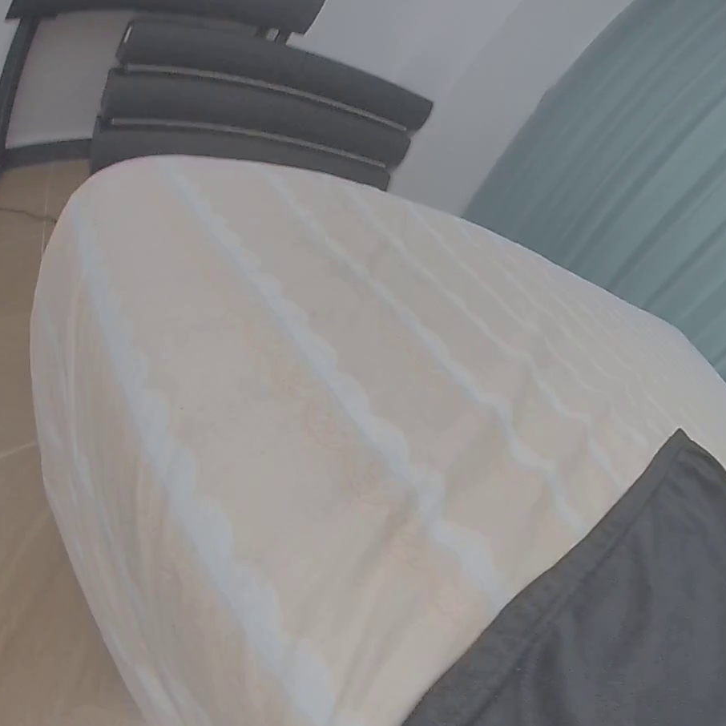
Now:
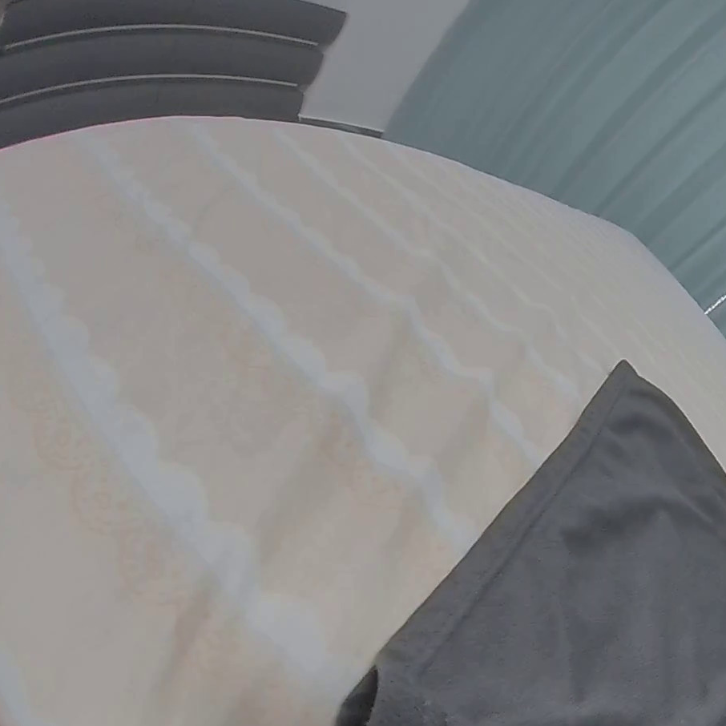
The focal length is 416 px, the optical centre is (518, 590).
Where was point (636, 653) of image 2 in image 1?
[703, 638]
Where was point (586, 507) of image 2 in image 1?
[660, 525]
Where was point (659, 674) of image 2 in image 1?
[721, 660]
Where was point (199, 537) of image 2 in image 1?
[402, 470]
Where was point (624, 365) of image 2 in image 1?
[679, 433]
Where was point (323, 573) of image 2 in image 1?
[486, 518]
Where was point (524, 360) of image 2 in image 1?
[608, 416]
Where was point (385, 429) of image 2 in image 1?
[522, 439]
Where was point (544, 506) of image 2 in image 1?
[631, 516]
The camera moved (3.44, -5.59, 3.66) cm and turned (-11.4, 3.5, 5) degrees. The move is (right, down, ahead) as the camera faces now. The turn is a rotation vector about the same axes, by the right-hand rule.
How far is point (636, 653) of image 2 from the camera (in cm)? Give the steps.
In image 1: (703, 638)
Lens distortion: too large to triangulate
Estimated depth ≈ 19.0 cm
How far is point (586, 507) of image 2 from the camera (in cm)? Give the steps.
In image 1: (660, 525)
Lens distortion: small
Without the rotation = (660, 525) rotated by (11.4, -3.5, -5) degrees = (629, 427)
Parallax in y = 427 - 507 = -80 px
Pixels from centre = 427 - 590 = -163 px
Depth = (focal length × move down - pixels from centre × move ahead) / parallax = (416 × (-5.59) - (-163) × 3.66) / (-80) = (-2325.44 - (-596.58)) / (-80) = -1728.86 / (-80) = 21.6 cm
